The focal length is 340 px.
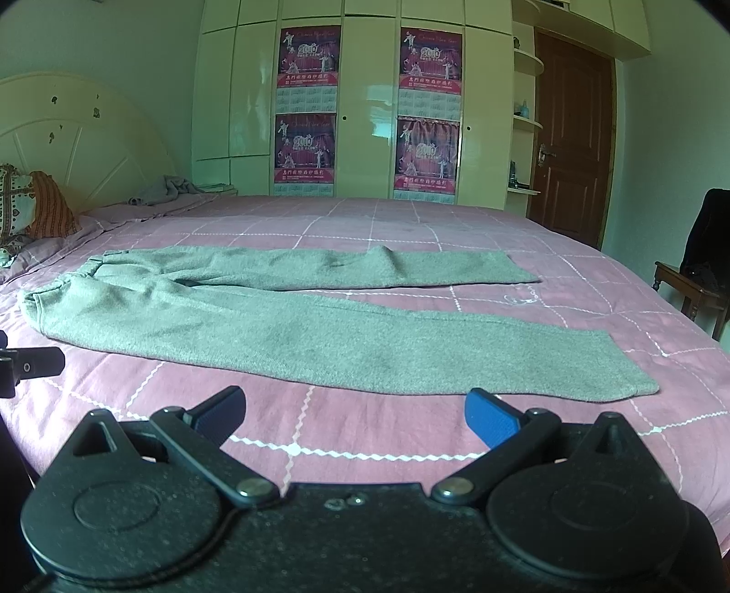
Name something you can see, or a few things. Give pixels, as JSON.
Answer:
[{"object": "dark chair", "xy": [698, 274]}]

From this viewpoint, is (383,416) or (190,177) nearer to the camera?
(383,416)

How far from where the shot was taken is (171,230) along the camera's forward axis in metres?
0.82

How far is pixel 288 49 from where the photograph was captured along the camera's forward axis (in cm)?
163.1

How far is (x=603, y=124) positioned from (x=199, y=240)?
3.14 meters

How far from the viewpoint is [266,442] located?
0.684ft

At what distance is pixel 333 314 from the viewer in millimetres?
394

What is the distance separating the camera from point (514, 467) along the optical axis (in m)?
0.06

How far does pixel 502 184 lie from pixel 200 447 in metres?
2.29

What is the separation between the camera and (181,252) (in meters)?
0.61

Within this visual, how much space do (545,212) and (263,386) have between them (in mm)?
2831

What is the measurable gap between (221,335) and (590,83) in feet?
10.62

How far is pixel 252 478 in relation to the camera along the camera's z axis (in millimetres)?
58

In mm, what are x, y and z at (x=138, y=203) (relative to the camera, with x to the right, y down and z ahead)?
(-953, -463, 1185)

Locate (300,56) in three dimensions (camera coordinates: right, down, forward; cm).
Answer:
(-36.7, -158.5, 165.5)

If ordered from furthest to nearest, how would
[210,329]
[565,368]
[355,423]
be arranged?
[210,329]
[565,368]
[355,423]

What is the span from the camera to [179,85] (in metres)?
1.55

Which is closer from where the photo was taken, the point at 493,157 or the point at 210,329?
the point at 210,329
